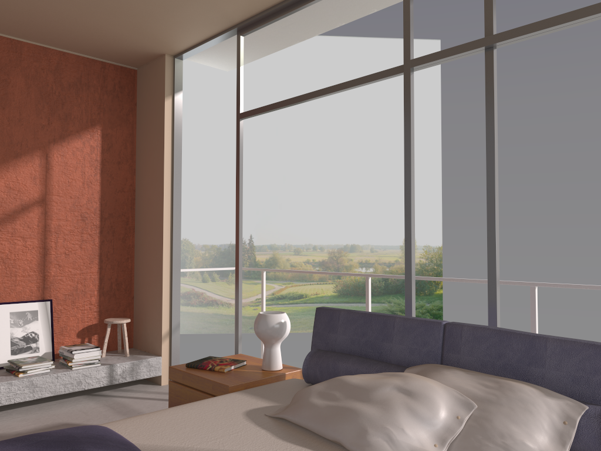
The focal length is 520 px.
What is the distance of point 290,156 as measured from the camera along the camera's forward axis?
22130mm

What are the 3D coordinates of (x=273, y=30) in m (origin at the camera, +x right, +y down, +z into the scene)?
(-0.23, -1.67, 4.46)

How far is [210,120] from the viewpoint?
21932mm

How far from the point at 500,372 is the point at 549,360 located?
0.21 m

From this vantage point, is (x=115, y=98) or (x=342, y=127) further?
(x=342, y=127)

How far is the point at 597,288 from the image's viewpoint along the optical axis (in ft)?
9.96

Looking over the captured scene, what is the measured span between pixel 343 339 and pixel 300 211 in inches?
759

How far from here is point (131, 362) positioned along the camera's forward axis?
469 centimetres

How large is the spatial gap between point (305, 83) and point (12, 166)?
18.8 m

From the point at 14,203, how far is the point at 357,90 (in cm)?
1940

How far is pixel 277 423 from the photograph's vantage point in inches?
86.2

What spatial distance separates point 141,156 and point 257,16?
199 centimetres

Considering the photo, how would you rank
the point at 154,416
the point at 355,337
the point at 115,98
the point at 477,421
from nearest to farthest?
the point at 477,421, the point at 154,416, the point at 355,337, the point at 115,98

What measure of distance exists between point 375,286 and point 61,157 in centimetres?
1845

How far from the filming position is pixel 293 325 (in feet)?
71.7

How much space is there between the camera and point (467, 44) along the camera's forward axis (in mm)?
2838

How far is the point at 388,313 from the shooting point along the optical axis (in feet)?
72.8

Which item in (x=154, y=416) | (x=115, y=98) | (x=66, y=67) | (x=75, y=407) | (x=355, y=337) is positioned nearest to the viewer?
(x=154, y=416)

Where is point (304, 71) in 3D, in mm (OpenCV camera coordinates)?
(164, -6580, 22315)

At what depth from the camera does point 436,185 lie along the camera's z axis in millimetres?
22578

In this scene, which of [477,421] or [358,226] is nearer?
[477,421]

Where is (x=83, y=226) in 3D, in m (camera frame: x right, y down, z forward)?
(-2.09, 0.01, 4.99)
